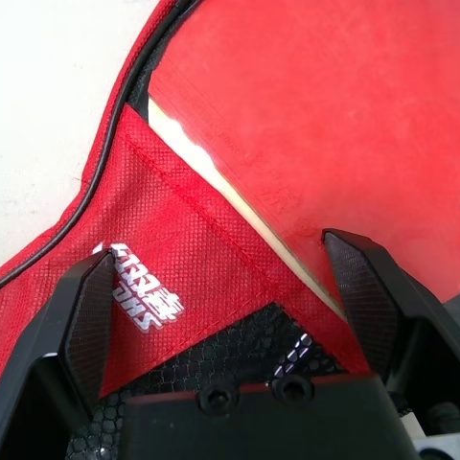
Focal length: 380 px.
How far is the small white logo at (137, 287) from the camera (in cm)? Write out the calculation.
Actual size ≈ 1.7 cm
Endpoints: (120, 305), (151, 274)
Size in the image = √((151 - 120)² + (305 - 274)²) = 44 px
Distance from the camera = focal length × actual size / size in the image = 380 × 1.7 / 44 = 14.7 cm
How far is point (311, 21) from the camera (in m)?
0.152
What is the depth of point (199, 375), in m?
0.147
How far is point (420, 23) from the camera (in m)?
0.149
